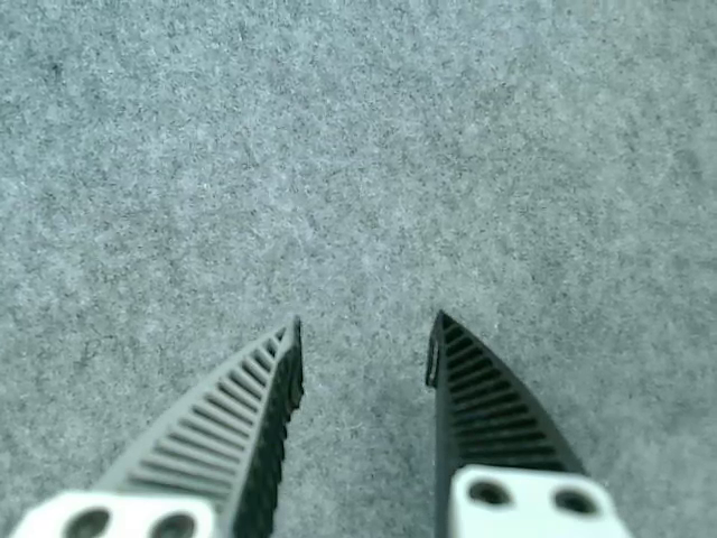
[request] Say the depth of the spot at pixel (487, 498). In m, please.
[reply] Looks like 0.077 m.
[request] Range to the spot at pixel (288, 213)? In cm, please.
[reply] The camera is 21.8 cm from the spot at pixel (288, 213).
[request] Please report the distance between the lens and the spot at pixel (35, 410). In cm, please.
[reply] Its depth is about 19.3 cm.
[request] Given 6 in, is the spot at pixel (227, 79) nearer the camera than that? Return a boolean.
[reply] false
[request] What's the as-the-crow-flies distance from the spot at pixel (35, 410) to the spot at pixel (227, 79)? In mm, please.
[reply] Straight line: 155 mm.
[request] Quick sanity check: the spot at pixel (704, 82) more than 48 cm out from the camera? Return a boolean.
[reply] false
